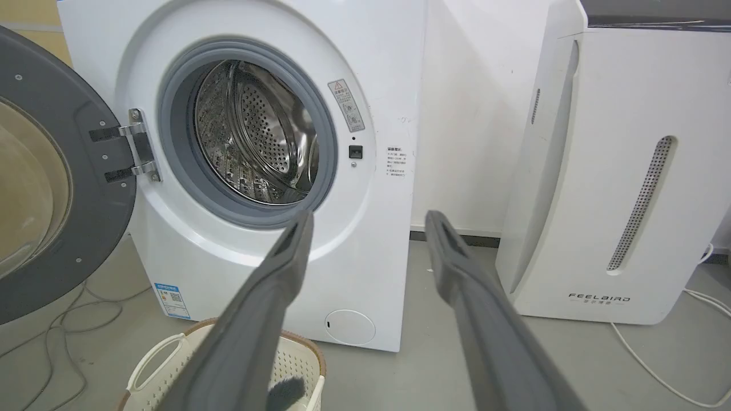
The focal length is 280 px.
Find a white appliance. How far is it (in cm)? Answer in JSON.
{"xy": [265, 87], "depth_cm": 80.3}
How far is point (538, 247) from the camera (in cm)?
64.2
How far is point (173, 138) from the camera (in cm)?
51.3
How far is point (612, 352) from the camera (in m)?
0.635
